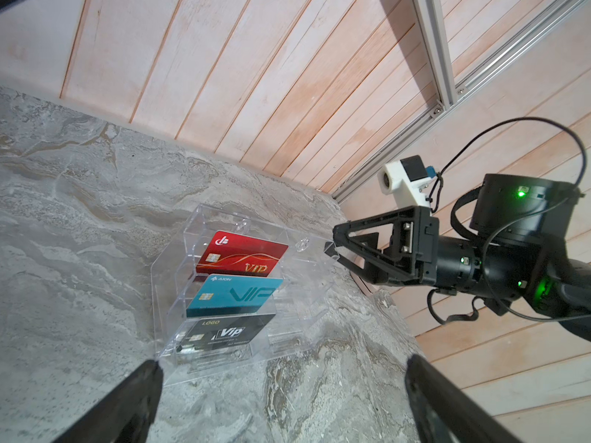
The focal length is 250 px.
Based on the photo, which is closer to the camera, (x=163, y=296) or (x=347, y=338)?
(x=163, y=296)

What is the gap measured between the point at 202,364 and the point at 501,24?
79.5 centimetres

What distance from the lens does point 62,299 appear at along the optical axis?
172mm

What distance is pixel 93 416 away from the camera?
6.4 centimetres

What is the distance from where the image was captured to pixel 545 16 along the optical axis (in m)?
0.567

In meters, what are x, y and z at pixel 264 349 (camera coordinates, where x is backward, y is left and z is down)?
(-0.277, 0.036, 0.135)

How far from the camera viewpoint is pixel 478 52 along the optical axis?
0.591 meters

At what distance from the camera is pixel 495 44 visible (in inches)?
23.41

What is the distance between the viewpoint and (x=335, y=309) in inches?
16.94

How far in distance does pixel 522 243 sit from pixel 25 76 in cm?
54.3

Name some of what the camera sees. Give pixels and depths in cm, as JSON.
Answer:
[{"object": "teal card", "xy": [233, 298], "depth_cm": 21.7}, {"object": "black card", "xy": [226, 333], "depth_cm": 21.9}, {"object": "red card", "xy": [241, 254], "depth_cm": 21.4}]

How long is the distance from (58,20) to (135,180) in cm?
16.4

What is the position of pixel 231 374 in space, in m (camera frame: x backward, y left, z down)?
(-0.233, 0.062, 0.138)

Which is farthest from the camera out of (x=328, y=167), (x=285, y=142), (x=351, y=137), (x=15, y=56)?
(x=328, y=167)

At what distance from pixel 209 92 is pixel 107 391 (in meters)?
0.364

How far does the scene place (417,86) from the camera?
1.966 ft

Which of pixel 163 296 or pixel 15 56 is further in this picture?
pixel 15 56

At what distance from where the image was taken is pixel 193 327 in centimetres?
18.7
